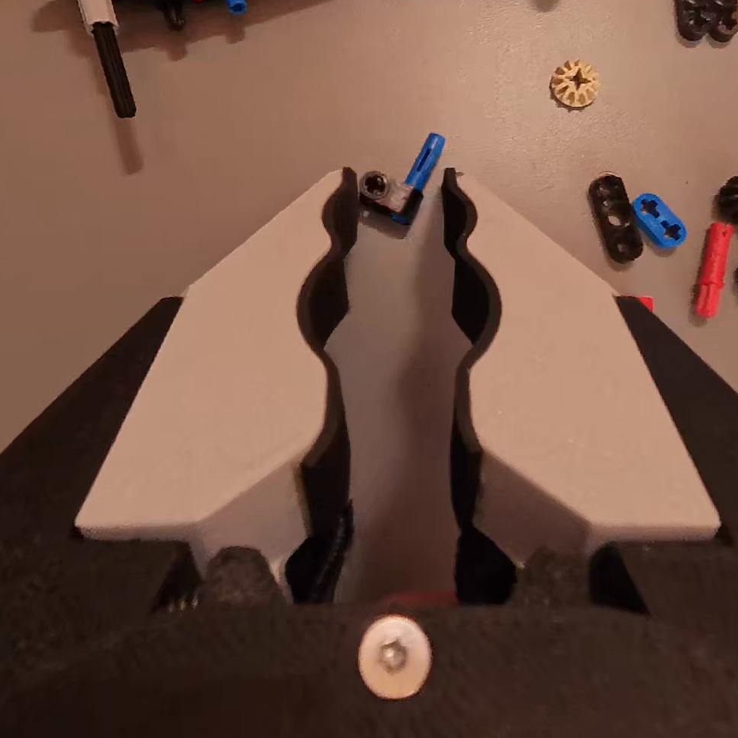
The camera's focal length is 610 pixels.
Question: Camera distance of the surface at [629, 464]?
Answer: about 7.2cm

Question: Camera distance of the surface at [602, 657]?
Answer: about 5.5cm

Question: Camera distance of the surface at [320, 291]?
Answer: about 9.9cm

